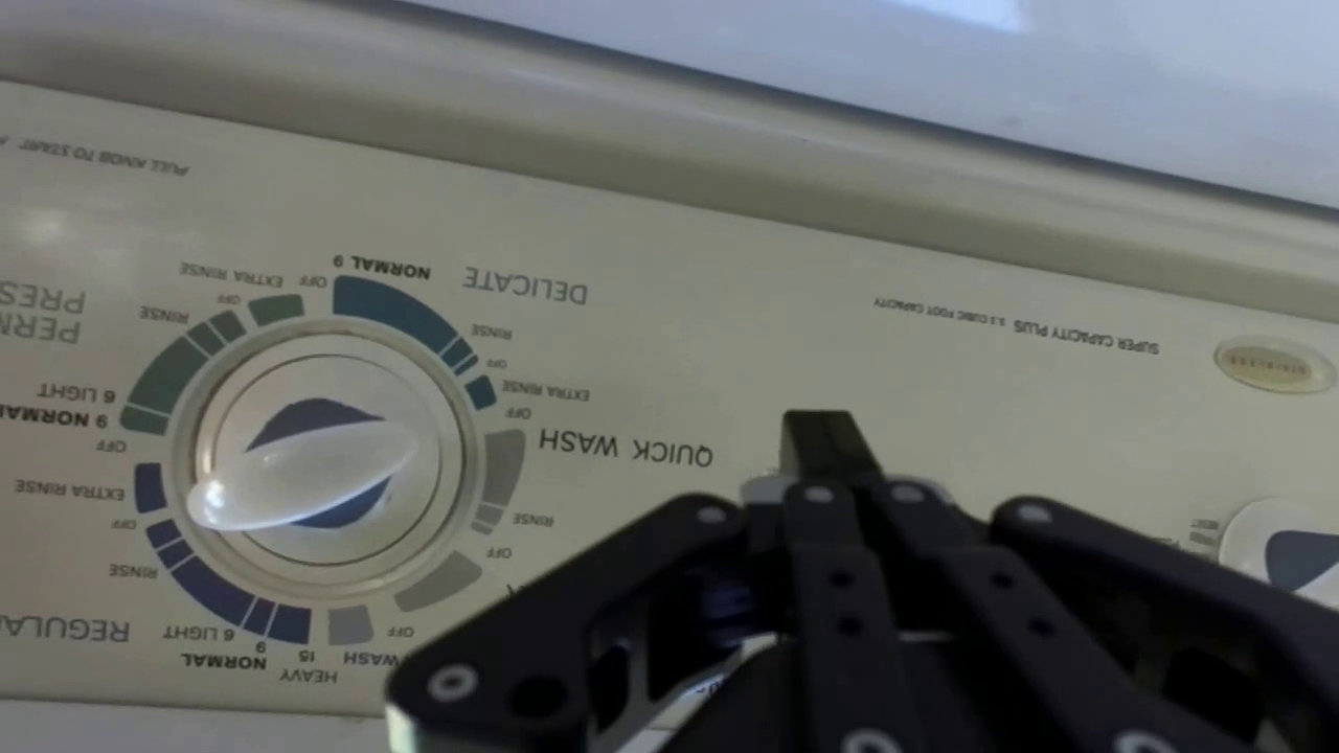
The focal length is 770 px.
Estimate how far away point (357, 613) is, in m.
0.197
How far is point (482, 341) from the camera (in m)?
0.201
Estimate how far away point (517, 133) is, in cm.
21.9
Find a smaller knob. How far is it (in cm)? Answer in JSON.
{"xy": [1283, 548], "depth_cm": 23.9}
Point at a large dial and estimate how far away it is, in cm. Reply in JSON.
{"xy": [324, 459], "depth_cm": 16.5}
